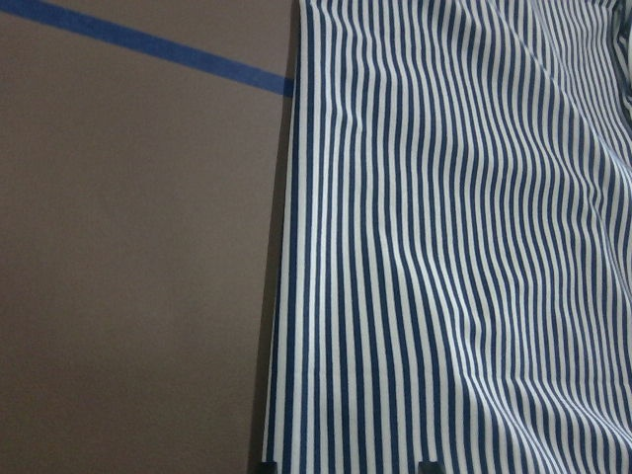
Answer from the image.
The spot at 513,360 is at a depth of 0.222 metres.
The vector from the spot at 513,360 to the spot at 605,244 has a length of 0.101 metres.
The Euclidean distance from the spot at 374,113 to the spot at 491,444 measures 0.161 metres.
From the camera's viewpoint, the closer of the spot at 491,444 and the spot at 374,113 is the spot at 491,444.
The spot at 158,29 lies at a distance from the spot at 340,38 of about 0.087 metres.
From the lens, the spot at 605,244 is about 0.265 metres away.
